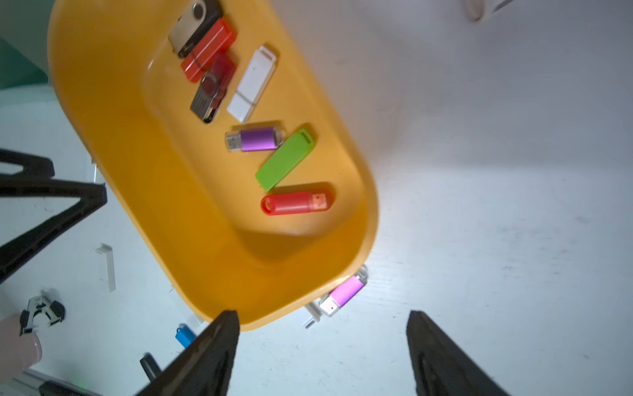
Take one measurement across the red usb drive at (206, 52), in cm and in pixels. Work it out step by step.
True size ≈ 5.3 cm
Edge pixels: (186, 75), (229, 26)
Size in the image = √((229 - 186)² + (75 - 26)²) = 65 px
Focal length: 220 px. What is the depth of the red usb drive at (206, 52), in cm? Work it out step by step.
Distance from the camera = focal length × true size / size in the image = 220 × 5.3 / 65 = 17.9 cm
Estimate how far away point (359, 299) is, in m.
0.196
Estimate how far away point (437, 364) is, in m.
0.070
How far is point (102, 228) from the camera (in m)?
0.268
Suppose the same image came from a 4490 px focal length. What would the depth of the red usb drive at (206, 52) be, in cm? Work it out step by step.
Distance from the camera = focal length × true size / size in the image = 4490 × 5.3 / 65 = 366.1 cm
